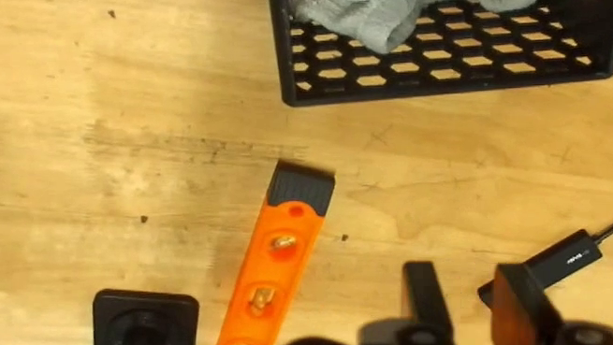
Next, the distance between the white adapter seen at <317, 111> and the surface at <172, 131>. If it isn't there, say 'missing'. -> missing
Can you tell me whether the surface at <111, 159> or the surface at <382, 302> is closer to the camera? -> the surface at <111, 159>
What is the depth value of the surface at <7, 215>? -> 46.8 cm
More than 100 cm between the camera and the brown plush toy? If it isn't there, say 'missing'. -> missing
